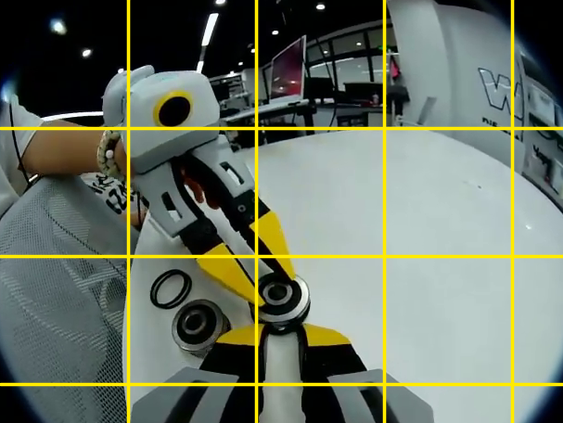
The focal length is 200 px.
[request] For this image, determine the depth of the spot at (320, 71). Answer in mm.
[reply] 3509 millimeters
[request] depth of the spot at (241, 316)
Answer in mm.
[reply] 127 millimeters
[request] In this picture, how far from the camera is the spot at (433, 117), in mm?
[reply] 1378 millimeters
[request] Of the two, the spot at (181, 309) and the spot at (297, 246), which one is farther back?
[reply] the spot at (297, 246)
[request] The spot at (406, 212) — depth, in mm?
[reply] 204 millimeters
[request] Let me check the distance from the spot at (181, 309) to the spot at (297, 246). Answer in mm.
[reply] 116 millimeters
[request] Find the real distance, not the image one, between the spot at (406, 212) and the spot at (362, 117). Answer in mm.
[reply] 2141 millimeters
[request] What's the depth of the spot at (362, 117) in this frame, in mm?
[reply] 1893 millimeters
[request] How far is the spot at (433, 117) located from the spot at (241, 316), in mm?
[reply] 2275 millimeters
